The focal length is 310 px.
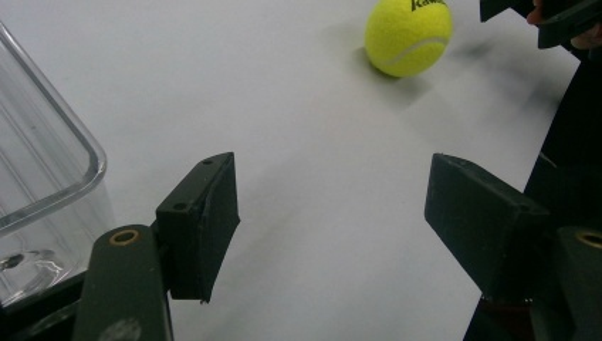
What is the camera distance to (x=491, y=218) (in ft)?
0.248

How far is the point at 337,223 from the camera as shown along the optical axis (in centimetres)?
17.7

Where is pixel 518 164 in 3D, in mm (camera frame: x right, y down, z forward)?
(189, -6, 266)

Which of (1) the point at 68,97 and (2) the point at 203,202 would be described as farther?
(1) the point at 68,97

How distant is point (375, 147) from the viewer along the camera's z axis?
0.219m

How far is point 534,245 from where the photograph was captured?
70mm

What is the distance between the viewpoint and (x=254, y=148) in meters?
0.185

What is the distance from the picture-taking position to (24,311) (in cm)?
5.7

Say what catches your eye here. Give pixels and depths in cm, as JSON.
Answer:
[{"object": "ball", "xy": [408, 36], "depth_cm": 21.8}]

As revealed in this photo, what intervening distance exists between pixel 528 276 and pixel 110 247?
0.309 ft

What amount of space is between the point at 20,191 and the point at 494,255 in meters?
0.182

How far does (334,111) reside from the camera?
0.736ft

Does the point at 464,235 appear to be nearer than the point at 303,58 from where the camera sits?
Yes

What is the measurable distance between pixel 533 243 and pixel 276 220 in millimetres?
117

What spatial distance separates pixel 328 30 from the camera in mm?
278

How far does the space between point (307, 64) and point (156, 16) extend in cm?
11.3

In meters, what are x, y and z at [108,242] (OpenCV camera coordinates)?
(-0.042, 0.015, 0.066)

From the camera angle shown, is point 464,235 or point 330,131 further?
point 330,131
